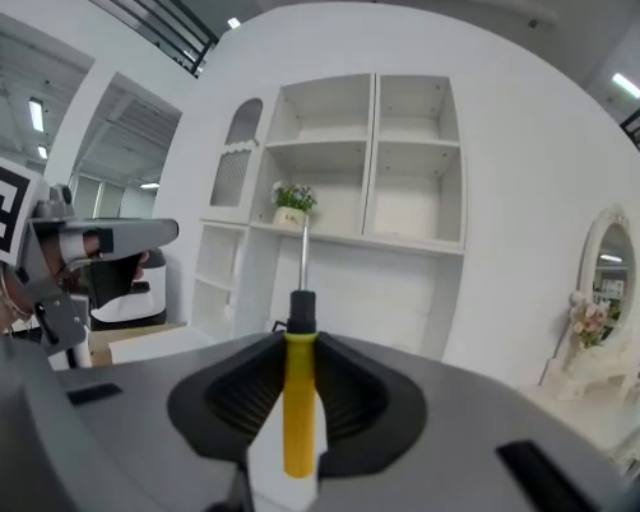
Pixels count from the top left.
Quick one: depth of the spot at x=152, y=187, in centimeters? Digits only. 413.8
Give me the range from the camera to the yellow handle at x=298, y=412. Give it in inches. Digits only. 4.1
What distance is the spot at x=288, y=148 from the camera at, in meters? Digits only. 0.654
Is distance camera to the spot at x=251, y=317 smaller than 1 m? yep
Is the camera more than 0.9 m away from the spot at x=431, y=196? nope
